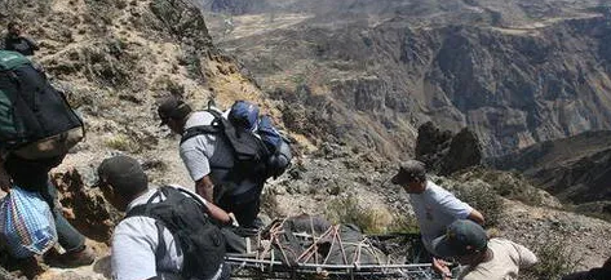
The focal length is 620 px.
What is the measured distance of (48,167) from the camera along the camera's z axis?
15.5ft

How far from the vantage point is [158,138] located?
10.8m

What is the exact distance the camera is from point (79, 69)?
39.6ft

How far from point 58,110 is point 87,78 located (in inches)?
312

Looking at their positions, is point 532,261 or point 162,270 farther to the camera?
point 532,261

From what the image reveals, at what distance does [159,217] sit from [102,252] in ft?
9.20

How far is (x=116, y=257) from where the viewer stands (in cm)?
312

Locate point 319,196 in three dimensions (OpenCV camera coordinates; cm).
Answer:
(25, 98, 1074)

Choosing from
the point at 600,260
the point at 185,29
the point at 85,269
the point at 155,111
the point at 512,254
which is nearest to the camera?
the point at 512,254

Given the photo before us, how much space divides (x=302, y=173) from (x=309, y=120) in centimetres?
852

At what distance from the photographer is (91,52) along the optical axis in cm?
1235

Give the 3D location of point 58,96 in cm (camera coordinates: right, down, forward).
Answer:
(-182, -32, 466)

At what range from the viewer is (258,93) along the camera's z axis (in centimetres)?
1761

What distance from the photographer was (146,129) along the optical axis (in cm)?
1107

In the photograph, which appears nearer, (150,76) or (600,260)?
(600,260)

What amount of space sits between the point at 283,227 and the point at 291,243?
19cm

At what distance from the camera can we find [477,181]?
12.0 metres

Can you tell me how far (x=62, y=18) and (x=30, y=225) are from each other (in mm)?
9502

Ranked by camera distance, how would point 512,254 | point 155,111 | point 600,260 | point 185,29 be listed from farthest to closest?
point 185,29, point 155,111, point 600,260, point 512,254

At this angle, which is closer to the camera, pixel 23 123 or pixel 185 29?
pixel 23 123

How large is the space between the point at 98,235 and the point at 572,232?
23.2ft

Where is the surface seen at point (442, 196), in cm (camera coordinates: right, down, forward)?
(118, 49, 531)

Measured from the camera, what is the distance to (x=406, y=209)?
448 inches
